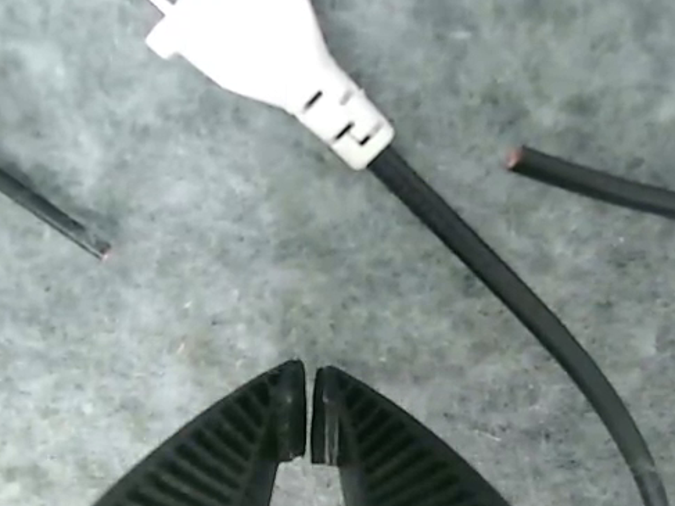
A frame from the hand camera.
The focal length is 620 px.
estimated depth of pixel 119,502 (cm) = 8.7
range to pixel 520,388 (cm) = 12.3
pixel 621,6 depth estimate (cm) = 10.0
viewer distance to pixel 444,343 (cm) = 12.1
